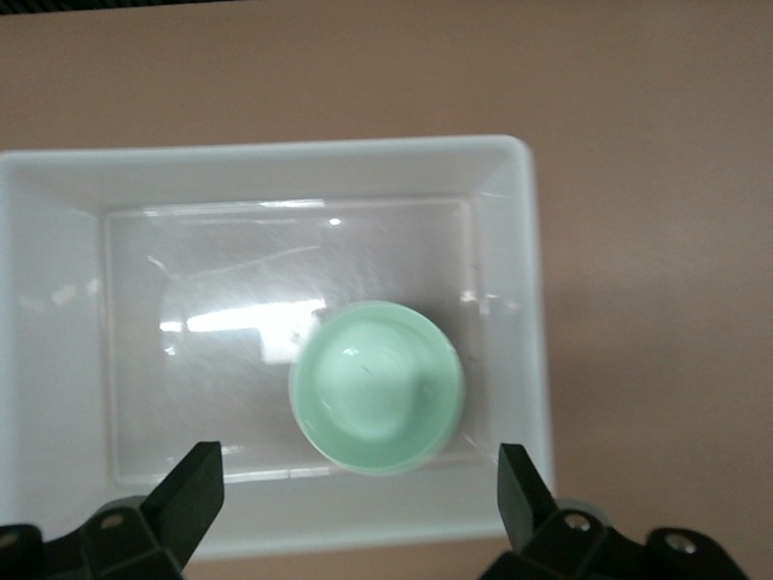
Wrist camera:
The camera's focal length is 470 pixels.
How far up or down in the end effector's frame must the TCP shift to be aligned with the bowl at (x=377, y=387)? Down: 31 mm.
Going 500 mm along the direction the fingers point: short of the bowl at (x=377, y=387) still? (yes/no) No.
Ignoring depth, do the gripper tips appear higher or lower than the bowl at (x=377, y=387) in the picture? Lower.
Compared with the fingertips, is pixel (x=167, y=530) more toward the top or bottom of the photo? Bottom.
